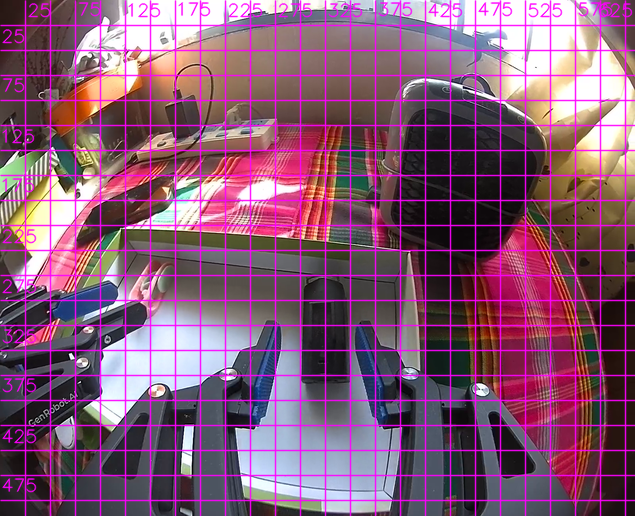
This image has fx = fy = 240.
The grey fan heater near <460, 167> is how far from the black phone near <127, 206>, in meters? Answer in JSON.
{"value_m": 0.343}
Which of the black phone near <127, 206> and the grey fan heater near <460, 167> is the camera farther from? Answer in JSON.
{"value": "black phone"}
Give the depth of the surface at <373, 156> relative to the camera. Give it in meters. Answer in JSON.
{"value_m": 0.298}
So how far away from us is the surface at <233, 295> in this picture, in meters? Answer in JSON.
{"value_m": 0.167}
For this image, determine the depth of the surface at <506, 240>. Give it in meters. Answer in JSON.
{"value_m": 0.146}
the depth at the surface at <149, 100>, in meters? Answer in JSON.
{"value_m": 0.377}
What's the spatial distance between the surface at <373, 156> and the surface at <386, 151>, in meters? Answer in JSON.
{"value_m": 0.152}
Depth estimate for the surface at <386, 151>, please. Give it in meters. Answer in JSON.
{"value_m": 0.161}
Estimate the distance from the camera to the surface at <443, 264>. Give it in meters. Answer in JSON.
{"value_m": 0.184}
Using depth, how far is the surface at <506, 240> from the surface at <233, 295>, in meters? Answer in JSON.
{"value_m": 0.212}
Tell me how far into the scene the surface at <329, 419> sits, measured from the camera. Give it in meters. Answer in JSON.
{"value_m": 0.118}
